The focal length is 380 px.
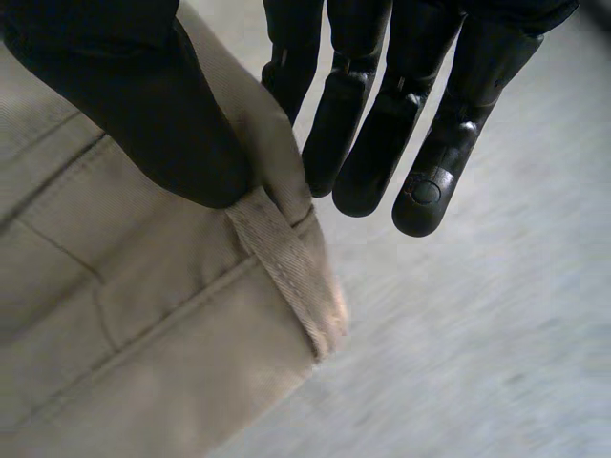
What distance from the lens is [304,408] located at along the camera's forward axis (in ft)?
1.612

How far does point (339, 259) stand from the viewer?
578 millimetres

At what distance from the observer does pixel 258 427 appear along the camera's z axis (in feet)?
1.571

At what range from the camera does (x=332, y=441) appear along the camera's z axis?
48.1 centimetres
